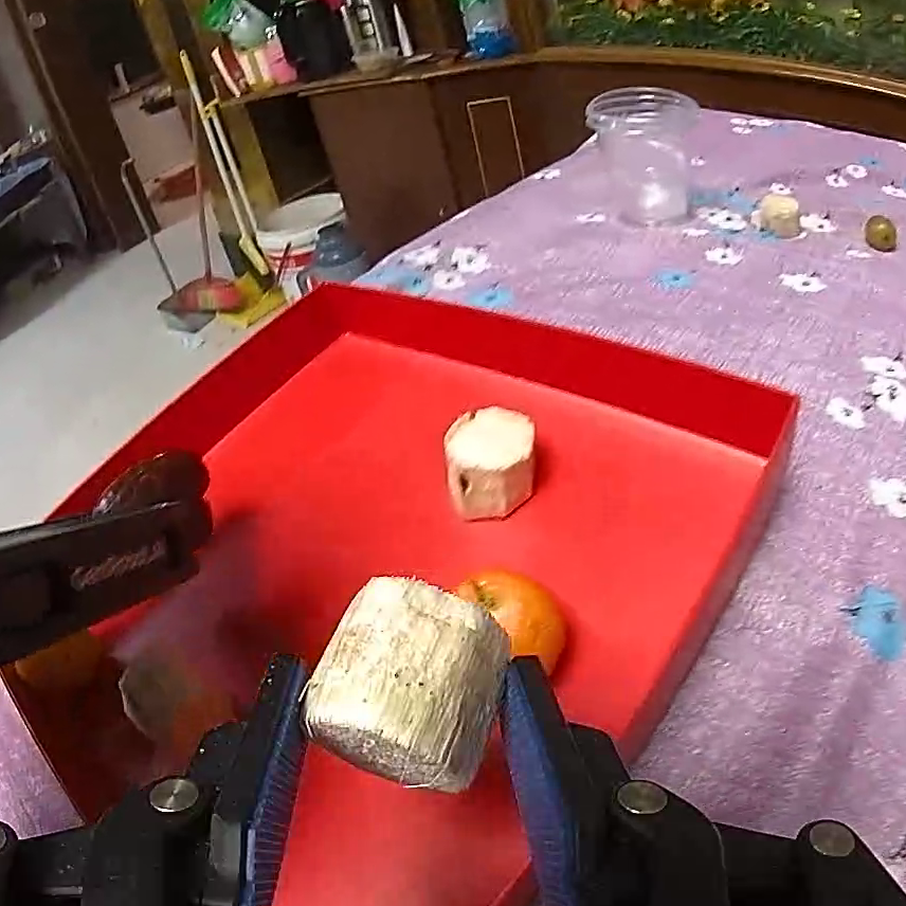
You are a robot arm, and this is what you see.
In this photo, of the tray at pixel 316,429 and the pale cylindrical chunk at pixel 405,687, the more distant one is the tray.
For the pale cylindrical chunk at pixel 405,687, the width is 32 mm.
